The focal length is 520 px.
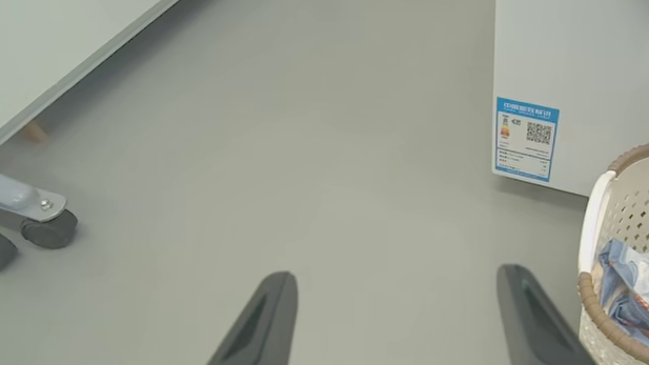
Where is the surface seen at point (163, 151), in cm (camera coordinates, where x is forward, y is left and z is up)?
(81.5, 23.8, 4.5)

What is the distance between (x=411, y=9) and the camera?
3.136 ft

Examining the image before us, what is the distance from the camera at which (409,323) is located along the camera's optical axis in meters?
0.530

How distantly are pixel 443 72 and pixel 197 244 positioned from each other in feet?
1.481

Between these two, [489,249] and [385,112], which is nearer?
[489,249]

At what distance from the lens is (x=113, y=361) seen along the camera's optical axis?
58.2cm

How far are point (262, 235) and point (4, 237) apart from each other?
13.51 inches

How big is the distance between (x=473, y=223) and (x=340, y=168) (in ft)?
0.664

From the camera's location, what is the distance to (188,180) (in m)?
0.759

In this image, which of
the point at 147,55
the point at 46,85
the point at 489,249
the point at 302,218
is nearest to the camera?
the point at 489,249

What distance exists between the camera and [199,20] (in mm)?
1079

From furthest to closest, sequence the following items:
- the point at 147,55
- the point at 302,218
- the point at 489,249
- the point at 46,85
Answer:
1. the point at 147,55
2. the point at 46,85
3. the point at 302,218
4. the point at 489,249

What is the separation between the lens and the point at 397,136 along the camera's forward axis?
73.3cm

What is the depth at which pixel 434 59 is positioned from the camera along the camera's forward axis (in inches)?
33.10

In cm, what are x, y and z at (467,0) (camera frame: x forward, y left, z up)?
(94.6, -26.3, 33.4)

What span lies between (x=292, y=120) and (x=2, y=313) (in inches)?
17.85

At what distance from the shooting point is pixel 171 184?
76.0cm

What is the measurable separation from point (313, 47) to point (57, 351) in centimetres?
60.9

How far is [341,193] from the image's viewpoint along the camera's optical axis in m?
0.680

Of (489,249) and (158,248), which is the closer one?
(489,249)

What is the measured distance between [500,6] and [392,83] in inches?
14.05

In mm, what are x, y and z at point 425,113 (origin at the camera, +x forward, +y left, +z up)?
(753, -149, 102)
